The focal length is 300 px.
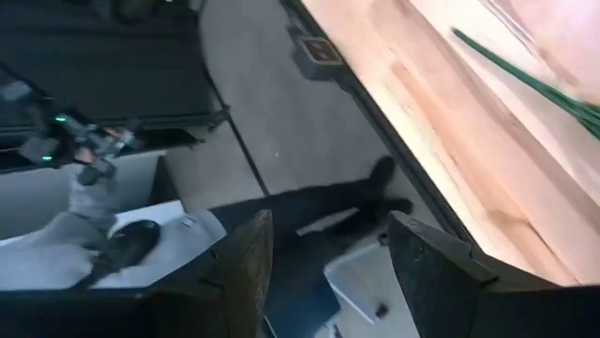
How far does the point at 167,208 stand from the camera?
3438 mm

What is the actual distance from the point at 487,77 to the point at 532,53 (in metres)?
0.034

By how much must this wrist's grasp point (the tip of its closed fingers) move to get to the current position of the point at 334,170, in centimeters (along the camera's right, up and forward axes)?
(13.5, 1.2, 146.7)

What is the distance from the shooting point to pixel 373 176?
139.5cm

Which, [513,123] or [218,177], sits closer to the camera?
[513,123]

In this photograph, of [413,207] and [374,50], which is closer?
[374,50]

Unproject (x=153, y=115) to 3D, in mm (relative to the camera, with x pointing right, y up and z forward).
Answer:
(-1072, 380, 2125)

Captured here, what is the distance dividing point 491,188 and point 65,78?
7.654ft

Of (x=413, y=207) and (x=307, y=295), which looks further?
(x=413, y=207)

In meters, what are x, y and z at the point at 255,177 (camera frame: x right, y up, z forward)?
(-0.355, -0.061, 2.144)

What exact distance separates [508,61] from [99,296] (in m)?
0.300

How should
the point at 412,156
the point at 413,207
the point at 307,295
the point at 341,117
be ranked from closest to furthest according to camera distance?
1. the point at 412,156
2. the point at 307,295
3. the point at 413,207
4. the point at 341,117

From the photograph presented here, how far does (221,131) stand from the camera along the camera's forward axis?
2.416m

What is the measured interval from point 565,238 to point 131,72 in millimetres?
2422

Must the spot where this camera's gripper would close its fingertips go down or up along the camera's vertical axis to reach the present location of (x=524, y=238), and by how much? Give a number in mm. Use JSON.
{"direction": "down", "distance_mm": 40}

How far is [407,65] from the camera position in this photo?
1.023 ft

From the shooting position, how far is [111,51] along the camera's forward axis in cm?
202.6

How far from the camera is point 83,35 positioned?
194.4 centimetres

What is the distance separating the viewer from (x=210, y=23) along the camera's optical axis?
2308 millimetres

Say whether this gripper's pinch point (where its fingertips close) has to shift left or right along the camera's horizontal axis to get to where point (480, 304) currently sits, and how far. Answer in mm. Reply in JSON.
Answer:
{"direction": "right", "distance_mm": 23}

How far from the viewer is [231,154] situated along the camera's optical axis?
2368 mm

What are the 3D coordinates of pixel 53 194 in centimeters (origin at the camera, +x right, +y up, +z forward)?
(-223.3, -22.7, 266.4)

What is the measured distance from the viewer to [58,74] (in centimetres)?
181.9

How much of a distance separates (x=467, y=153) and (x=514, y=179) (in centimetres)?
4.4

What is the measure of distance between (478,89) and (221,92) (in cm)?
227.8

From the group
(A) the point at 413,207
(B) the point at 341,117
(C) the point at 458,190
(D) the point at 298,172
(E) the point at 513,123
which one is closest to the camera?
(E) the point at 513,123

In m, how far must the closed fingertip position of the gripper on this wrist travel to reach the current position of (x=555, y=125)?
0.221
